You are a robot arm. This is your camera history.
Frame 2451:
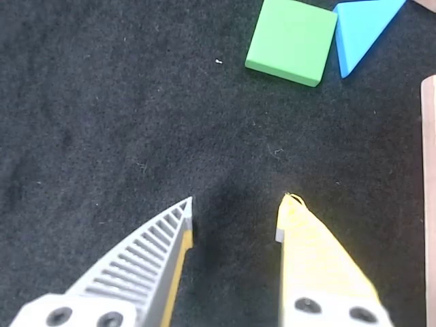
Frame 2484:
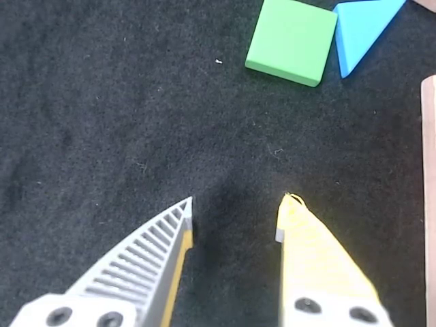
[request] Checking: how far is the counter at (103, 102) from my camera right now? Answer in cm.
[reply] It's 15.3 centimetres away.
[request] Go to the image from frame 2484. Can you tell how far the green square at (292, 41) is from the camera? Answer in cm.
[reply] Around 15.0 centimetres.
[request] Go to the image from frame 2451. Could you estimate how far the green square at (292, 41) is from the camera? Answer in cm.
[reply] About 15.0 centimetres from the camera.
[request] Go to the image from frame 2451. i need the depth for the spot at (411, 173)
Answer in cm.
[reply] I'd estimate 15.1 centimetres.
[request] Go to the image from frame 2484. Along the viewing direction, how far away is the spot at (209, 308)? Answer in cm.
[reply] That's 14.1 centimetres.
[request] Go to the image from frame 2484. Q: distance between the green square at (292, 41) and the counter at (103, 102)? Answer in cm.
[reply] They're about 9.8 centimetres apart.
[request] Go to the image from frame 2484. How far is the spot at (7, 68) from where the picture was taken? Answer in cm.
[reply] I'd say 15.4 centimetres.
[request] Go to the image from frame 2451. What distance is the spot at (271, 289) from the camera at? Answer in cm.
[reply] Roughly 14.3 centimetres.
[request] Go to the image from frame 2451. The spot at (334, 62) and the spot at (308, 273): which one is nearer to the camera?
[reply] The spot at (308, 273) is nearer the lens.
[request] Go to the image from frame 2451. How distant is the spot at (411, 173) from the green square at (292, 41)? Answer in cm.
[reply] ~8.6 centimetres
